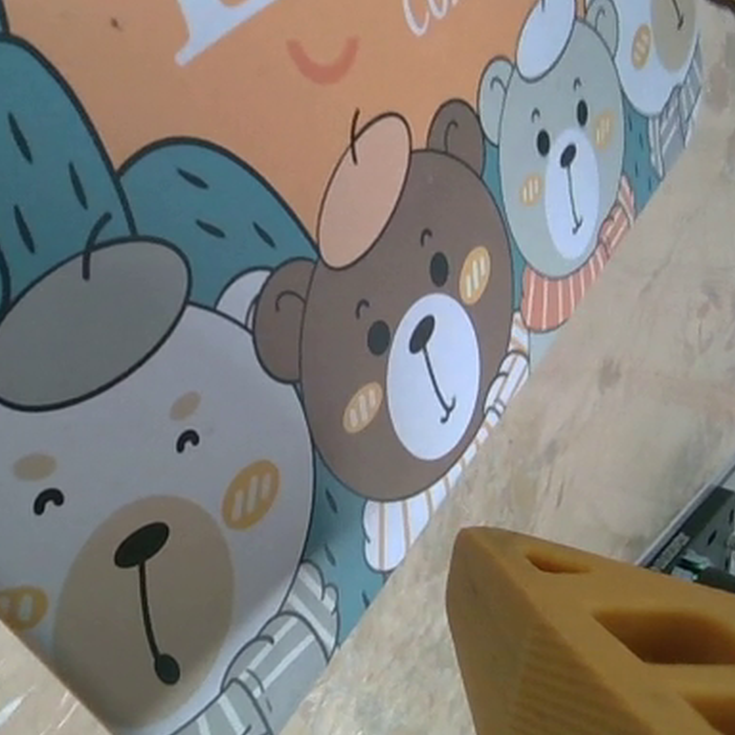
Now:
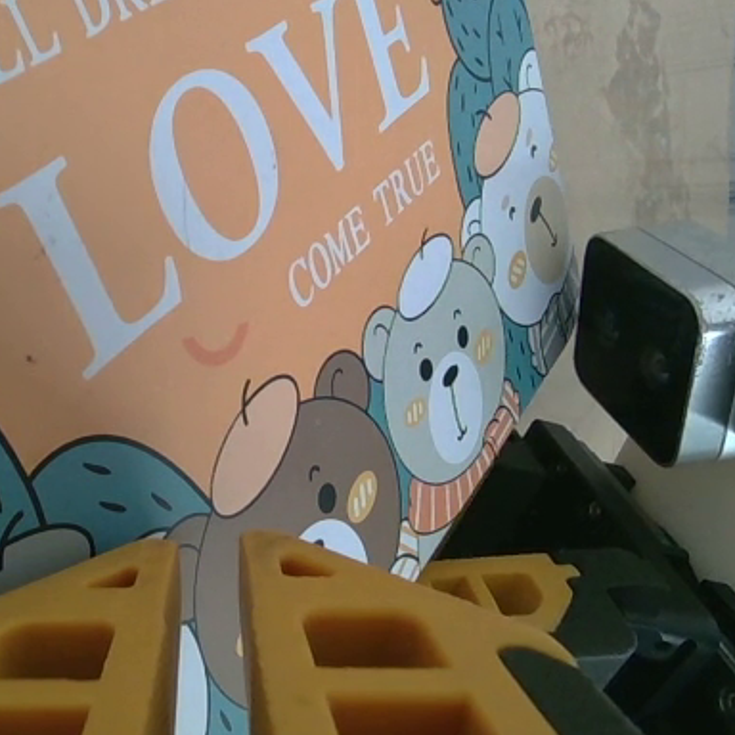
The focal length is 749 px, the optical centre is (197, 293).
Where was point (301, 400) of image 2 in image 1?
[413, 149]
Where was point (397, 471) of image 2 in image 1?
[510, 254]
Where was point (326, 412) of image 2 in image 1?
[439, 169]
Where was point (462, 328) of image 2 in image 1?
[581, 102]
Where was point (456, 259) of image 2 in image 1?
[579, 18]
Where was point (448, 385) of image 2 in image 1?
[565, 167]
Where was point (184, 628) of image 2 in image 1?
[289, 389]
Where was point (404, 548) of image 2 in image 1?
[515, 343]
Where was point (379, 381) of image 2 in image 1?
[495, 146]
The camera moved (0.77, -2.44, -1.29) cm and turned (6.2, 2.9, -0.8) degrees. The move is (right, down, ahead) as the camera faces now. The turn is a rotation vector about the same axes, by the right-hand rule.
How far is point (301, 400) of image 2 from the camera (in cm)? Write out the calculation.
Same point in image 1: (413, 149)
Lens distortion: small
Without the rotation = (413, 149) rotated by (-6.2, -2.9, 0.8) degrees = (371, 236)
Disparity in y = 236 − 400 = -164 px
Pixels from centre = 236 − 293 = -57 px
Depth = (focal length × move down − pixels from centre × move ahead) ÷ disparity = (749 × (-2.44) − (-57) × (-1.29)) ÷ (-164) = (-1827.56 − 73.53) ÷ (-164) = -1901.09 ÷ (-164) = 11.6 cm
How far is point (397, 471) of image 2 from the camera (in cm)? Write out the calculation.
Same point in image 1: (510, 254)
Lens distortion: small
Without the rotation = (510, 254) rotated by (-6.2, -2.9, 0.8) degrees = (466, 339)
Disparity in y = 339 − 471 = -132 px
Pixels from centre = 339 − 293 = 46 px
Depth = (focal length × move down − pixels from centre × move ahead) ÷ disparity = (749 × (-2.44) − 46 × (-1.29)) ÷ (-132) = (-1827.56 − (-59.34)) ÷ (-132) = -1768.22 ÷ (-132) = 13.4 cm
